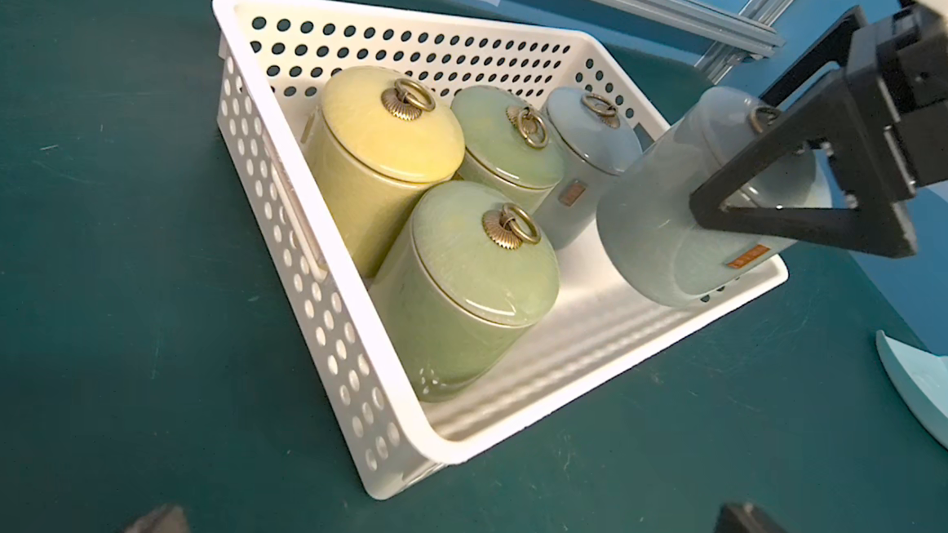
State the lateral offset of the pale blue tea canister located at (656, 217) with respect to the gripper tips. In inches, please. No need to be exact. Format: JSON Use signs: + is left.
Answer:
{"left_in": -4}
Is the gripper going to be short of the pale blue tea canister located at (656, 217) even after moving 3 inches in the direction it points? Format: JSON
Answer:
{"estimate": true}
